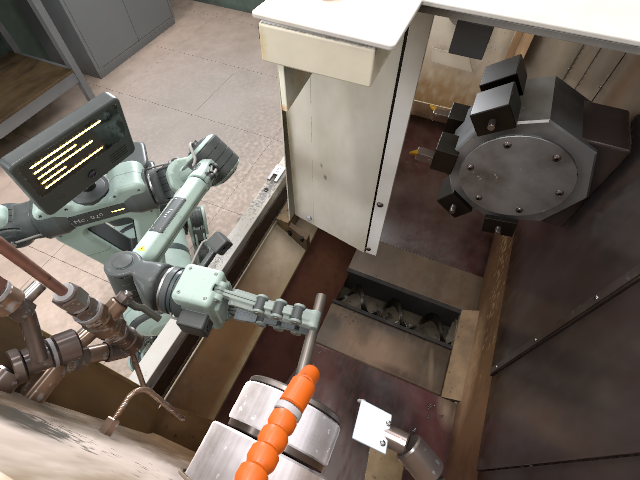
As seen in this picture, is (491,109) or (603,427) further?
(491,109)

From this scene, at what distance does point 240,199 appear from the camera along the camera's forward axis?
6.628ft

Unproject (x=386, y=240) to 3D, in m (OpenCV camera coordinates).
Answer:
(0.229, 0.002, 1.264)

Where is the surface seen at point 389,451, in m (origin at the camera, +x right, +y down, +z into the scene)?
(0.133, 0.405, 0.703)

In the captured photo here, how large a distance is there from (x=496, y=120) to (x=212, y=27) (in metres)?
3.219

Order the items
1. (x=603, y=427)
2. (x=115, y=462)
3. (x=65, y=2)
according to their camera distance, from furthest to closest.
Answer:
(x=65, y=2)
(x=603, y=427)
(x=115, y=462)

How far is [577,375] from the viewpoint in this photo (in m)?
0.461

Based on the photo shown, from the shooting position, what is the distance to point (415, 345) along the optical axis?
1059 mm

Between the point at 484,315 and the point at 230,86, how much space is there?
2326 mm

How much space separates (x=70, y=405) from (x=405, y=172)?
123.1cm

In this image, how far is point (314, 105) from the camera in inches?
27.45

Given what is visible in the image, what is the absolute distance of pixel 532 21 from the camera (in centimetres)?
36.9

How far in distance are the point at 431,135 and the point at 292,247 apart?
2.582 feet

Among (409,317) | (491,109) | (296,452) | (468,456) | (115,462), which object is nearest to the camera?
(115,462)

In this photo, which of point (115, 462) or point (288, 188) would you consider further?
point (288, 188)

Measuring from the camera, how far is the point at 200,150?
72.3 centimetres

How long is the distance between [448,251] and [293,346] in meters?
0.606

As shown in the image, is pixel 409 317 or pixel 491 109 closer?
pixel 491 109

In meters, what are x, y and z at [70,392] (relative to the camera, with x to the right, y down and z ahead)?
(-0.272, 0.166, 0.399)

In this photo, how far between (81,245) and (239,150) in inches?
52.32

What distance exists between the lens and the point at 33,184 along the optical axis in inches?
29.07

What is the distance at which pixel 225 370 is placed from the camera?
865 millimetres

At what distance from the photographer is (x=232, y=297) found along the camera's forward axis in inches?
17.86
